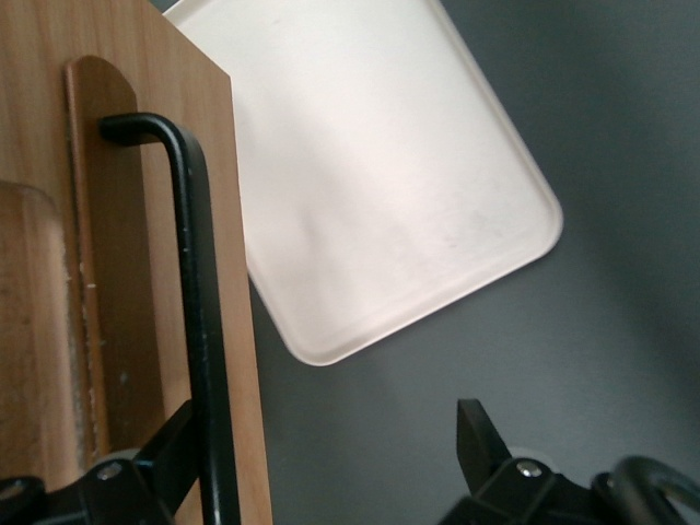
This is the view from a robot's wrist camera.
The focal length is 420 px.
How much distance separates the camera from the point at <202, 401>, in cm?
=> 12.7 centimeters
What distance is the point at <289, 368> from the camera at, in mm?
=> 416 millimeters
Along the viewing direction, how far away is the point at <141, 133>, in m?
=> 0.141 meters
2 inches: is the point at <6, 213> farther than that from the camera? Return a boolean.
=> true
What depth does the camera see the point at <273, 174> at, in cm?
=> 41.3 centimeters
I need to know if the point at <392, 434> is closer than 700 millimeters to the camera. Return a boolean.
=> true
